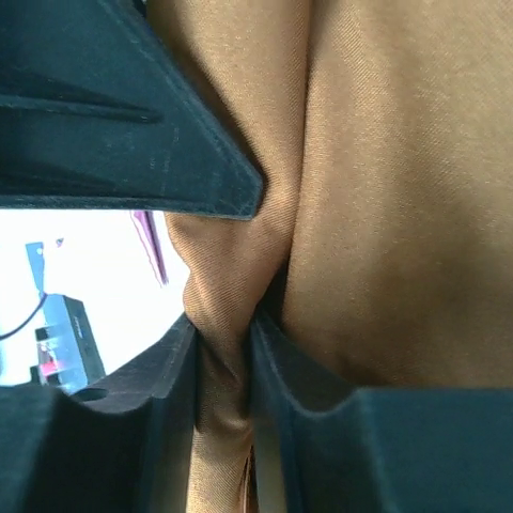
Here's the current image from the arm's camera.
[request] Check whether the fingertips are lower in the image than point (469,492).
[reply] No.
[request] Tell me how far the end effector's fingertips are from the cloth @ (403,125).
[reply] About 8.7 centimetres from the cloth @ (403,125).
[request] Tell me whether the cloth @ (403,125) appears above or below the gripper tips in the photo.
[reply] The cloth @ (403,125) appears above the gripper tips in the photo.
